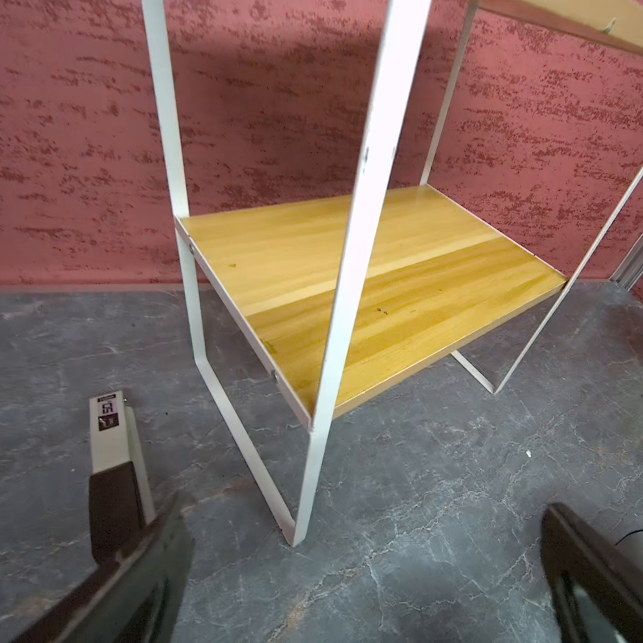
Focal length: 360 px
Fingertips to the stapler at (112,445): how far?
25.1 cm.
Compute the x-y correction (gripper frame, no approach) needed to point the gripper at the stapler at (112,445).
Left by 18.3 cm and down by 10.8 cm.
